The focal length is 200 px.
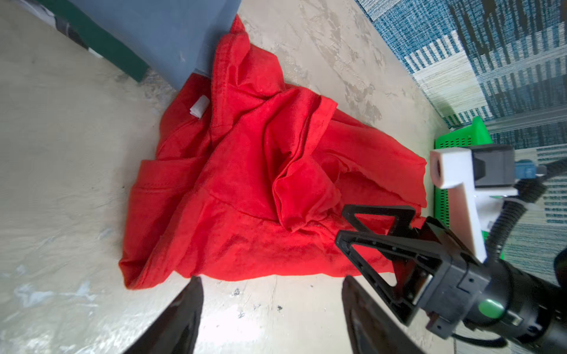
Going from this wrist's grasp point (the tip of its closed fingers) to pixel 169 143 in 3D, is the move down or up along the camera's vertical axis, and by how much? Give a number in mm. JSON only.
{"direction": "up", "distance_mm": 72}

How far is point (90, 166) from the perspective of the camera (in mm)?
149

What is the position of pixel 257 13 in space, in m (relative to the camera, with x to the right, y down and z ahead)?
(-0.021, -0.189, 0.253)

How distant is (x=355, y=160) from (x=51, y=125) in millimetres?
362

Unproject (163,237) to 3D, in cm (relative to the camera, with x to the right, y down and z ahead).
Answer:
(-8.0, 4.5, 14.4)

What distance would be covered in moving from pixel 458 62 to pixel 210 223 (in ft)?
2.26

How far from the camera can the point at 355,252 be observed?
192mm

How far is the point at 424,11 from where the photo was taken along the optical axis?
1.388 feet

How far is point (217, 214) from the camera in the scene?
7.40 inches

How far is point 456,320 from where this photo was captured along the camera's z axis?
0.508 feet

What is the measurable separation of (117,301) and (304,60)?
1.088ft

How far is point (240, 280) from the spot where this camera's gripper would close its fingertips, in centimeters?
11.2

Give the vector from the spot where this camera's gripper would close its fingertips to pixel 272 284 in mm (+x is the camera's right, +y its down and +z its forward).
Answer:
(-1, 74, 138)

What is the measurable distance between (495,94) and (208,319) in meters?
0.85

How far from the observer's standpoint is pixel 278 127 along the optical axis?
0.21m

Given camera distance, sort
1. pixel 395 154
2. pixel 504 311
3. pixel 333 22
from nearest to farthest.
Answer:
pixel 504 311
pixel 333 22
pixel 395 154

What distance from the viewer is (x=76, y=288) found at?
0.14 meters

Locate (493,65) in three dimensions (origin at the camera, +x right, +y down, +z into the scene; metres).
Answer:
(0.547, -0.246, 0.491)

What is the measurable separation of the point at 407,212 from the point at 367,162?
0.14 metres

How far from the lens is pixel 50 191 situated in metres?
0.14

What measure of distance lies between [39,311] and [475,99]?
3.053 ft

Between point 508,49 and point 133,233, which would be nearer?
point 133,233

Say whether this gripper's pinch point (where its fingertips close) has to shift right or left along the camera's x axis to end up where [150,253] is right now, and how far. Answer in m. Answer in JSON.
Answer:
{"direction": "left", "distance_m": 0.085}

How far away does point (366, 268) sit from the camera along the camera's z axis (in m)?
0.19

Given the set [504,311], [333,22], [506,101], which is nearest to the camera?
[504,311]

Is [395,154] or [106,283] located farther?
[395,154]

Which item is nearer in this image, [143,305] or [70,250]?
[70,250]
